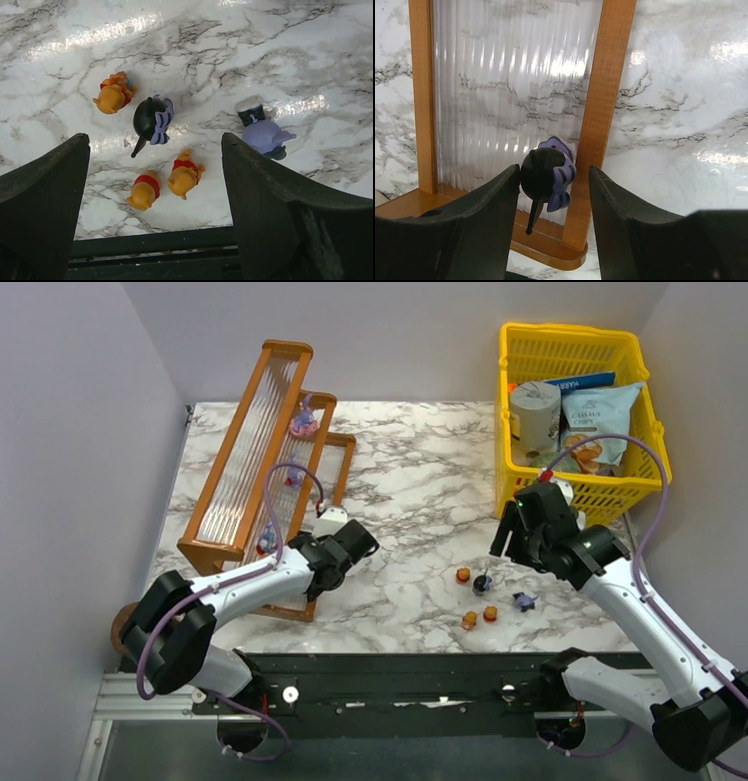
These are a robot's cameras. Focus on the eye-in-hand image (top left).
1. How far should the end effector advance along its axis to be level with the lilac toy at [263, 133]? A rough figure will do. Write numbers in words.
six centimetres
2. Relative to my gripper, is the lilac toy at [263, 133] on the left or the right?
right
